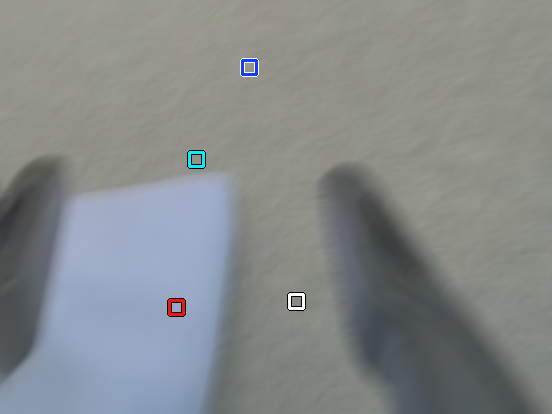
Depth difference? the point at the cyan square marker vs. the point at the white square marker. 4.3 centimetres
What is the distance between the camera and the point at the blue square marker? 26.9 centimetres
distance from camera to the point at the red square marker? 18.9 centimetres
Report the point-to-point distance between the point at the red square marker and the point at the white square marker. 3.7 centimetres
